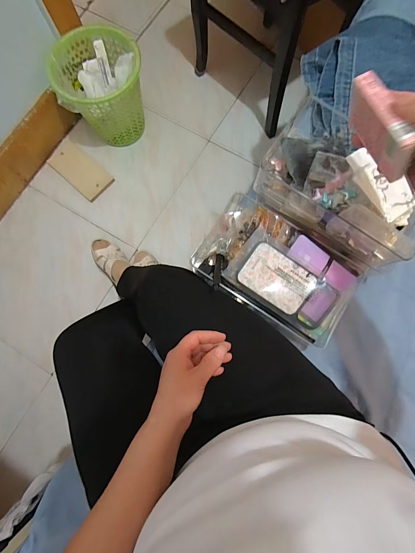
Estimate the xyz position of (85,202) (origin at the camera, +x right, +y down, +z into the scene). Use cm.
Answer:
(-45.1, -27.4, 104.1)

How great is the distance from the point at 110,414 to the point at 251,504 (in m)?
0.360

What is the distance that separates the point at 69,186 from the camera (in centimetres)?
105.5

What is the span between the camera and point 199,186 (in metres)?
1.025

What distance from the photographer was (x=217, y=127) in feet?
3.624

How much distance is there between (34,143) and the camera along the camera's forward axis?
3.336 ft

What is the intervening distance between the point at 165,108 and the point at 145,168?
287mm

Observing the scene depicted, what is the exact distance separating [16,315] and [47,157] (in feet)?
1.992

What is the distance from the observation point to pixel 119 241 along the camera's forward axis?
39.57 inches

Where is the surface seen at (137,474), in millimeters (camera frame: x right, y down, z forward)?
(-73, 208, 296)

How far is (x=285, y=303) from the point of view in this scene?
1.518ft

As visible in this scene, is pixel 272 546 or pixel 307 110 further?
pixel 307 110

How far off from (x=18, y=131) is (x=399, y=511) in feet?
4.109

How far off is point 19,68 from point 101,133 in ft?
0.902

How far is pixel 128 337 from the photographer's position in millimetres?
540

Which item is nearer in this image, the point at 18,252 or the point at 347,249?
the point at 347,249

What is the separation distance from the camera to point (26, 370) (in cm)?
94.7

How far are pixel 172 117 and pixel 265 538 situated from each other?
4.088ft

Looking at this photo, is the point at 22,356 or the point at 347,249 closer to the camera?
the point at 347,249

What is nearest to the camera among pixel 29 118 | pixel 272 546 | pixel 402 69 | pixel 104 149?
pixel 272 546

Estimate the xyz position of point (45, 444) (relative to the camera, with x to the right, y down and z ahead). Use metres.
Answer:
(-0.517, 0.539, 0.901)

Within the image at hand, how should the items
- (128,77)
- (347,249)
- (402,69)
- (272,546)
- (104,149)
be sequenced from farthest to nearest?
(104,149) → (128,77) → (402,69) → (347,249) → (272,546)

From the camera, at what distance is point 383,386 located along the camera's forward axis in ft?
1.616
